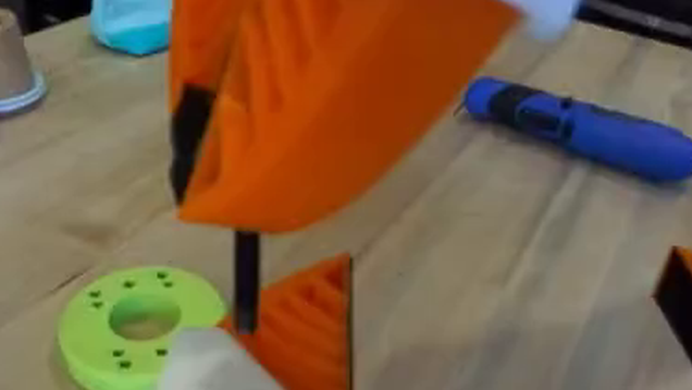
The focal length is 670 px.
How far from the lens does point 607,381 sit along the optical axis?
377mm

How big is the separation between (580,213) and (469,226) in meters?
0.095

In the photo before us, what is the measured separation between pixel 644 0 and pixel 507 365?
1.535 metres

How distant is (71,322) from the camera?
35.2 cm

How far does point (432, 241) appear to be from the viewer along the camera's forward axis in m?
0.473

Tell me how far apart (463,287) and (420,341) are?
0.198 ft

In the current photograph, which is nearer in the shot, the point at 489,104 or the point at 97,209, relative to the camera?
the point at 97,209

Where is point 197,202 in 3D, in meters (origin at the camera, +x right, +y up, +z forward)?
(-0.023, -0.001, 0.106)

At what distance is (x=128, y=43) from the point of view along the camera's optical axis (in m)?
0.672

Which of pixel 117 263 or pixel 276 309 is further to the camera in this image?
pixel 117 263

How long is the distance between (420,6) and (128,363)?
0.990ft

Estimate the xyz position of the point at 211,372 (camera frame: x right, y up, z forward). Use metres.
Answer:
(-0.023, -0.030, 0.113)

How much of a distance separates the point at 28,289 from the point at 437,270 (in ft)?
0.836

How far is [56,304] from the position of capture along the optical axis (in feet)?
1.274

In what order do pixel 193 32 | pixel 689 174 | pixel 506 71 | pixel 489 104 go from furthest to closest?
pixel 506 71, pixel 489 104, pixel 689 174, pixel 193 32

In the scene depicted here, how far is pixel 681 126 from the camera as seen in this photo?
2.187 feet

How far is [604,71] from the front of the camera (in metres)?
0.767

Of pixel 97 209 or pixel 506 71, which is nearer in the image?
pixel 97 209

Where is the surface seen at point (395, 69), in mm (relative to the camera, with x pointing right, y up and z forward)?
(6, 15, 84)

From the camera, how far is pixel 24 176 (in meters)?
0.493

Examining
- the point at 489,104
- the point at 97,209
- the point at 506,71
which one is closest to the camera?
the point at 97,209

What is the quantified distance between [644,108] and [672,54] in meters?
0.185

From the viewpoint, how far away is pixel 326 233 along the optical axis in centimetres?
46.9
